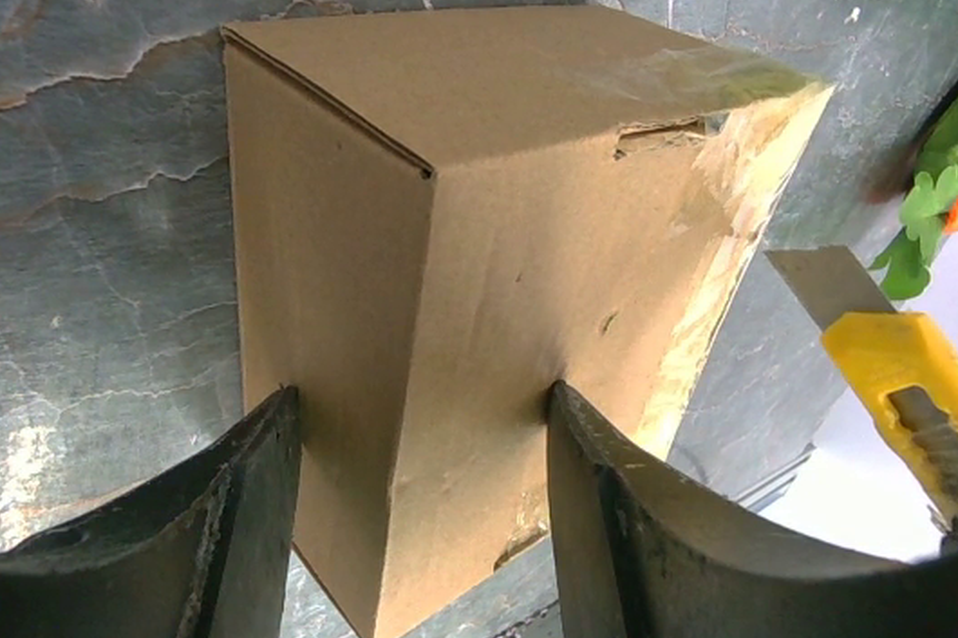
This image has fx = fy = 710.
If a spotlight crossed the photo starting at the right edge, would it light the glossy tape after or before lighting the centre? Before.
Which way must the camera pan, left or right, for the glossy tape to arrive at the middle of the frame? Right.
